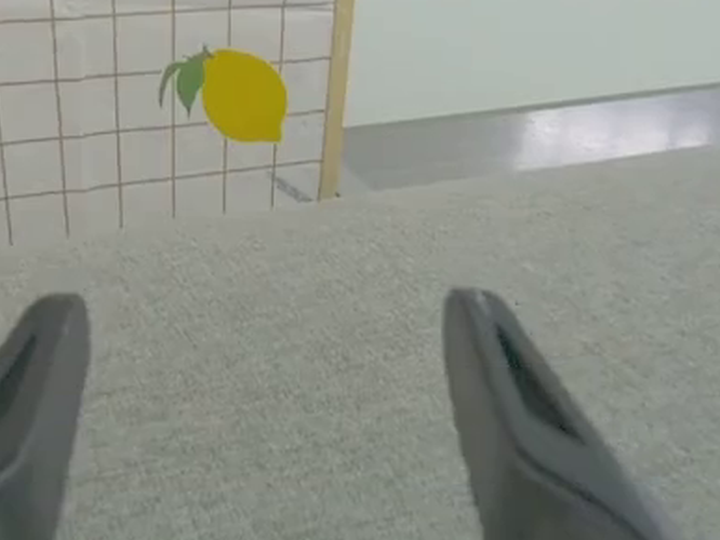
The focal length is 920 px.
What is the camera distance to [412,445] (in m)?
0.194

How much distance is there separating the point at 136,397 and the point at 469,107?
1011mm

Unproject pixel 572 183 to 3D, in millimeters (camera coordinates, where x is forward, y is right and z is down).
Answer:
(341, 73, -31)

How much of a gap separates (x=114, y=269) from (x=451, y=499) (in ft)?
0.403

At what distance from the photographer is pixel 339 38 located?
2.661ft

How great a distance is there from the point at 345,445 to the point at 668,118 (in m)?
1.189

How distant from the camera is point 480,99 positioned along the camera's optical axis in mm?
1169

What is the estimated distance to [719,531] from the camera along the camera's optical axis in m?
0.181

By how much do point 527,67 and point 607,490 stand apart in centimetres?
112.3

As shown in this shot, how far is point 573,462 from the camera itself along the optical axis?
4.12 inches

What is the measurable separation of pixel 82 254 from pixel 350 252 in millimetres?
79

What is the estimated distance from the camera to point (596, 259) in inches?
11.08

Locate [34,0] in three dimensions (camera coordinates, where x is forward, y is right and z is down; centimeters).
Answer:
(67.4, -25.0, -20.7)

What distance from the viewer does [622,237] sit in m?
0.298

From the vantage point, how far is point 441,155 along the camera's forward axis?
1.116m

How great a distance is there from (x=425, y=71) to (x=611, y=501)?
41.07 inches

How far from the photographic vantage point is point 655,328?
0.247 m

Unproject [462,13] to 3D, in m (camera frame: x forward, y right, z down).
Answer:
(1.093, 0.113, -0.299)
